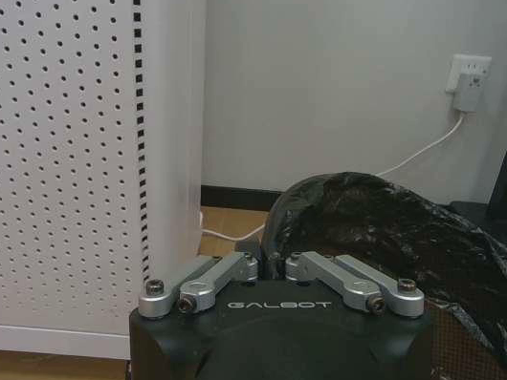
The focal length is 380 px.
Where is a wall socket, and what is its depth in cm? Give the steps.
Position in the image: (471, 65)
Endpoints: (449, 72), (487, 76)
Span in pixels = sqrt((487 - 449)^2 + (76 - 72)^2) = 38 px
Physical span ≈ 8.2 cm
Depth = focal length * physical span / span in pixels = 380 * 8.2 / 38 = 82.0 cm
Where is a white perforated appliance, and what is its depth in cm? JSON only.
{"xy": [73, 25], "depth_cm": 33.2}
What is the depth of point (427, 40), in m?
0.818
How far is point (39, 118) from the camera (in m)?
0.363
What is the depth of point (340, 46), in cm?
83.2
